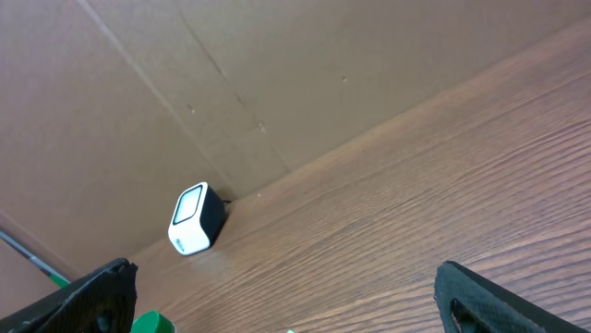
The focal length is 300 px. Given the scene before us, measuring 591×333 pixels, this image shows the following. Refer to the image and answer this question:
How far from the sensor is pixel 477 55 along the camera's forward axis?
52.8cm

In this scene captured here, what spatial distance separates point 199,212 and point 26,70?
1.544 ft

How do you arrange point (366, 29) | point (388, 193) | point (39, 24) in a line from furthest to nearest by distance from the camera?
point (39, 24) > point (366, 29) > point (388, 193)

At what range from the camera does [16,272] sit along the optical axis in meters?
0.907

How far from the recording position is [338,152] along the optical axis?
1.996ft

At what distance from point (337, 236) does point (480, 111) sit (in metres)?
0.285

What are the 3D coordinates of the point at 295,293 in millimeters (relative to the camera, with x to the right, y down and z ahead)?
(3, 153, 358)

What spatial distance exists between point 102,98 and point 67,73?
7.9 centimetres

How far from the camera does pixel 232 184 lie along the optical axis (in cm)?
70.2

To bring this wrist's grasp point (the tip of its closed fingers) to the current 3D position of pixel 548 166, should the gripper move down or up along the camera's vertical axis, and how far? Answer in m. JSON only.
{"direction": "up", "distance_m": 0.033}

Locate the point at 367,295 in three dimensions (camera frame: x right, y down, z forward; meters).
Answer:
(0.075, 0.131, 0.300)

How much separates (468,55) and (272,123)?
1.254ft

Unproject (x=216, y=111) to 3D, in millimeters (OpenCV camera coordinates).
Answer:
(-158, -111, 620)

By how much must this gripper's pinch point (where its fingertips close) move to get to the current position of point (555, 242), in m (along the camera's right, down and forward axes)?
(0.213, 0.028, 0.146)

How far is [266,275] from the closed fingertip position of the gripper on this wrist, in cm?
34.4

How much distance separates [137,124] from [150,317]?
45.5cm

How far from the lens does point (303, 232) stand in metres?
0.451

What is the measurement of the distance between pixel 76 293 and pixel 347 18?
0.551 metres

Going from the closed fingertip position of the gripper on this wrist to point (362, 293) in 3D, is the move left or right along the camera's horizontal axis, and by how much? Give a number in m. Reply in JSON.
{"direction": "right", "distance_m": 0.071}

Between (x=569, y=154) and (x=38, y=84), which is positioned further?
(x=38, y=84)

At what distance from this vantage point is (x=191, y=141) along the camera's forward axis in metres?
0.660

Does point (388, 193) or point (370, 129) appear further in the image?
point (370, 129)

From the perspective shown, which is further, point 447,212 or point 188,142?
point 188,142

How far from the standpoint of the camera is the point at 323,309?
31.6 cm

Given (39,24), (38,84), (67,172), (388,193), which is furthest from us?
(67,172)

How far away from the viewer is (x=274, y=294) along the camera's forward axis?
1.232 feet

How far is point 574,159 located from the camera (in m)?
0.291
